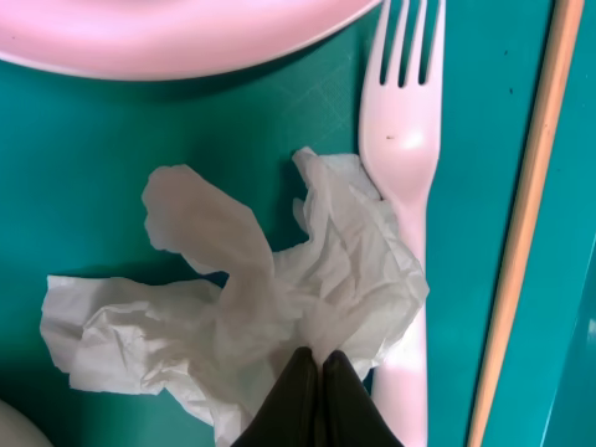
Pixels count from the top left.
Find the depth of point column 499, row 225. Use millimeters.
133 mm
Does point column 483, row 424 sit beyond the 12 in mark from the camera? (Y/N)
N
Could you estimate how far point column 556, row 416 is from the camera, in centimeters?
15.4 cm
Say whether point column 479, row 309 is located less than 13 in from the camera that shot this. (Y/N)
Y
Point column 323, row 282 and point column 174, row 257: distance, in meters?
0.047 m
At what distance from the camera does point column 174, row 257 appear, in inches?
4.8 in
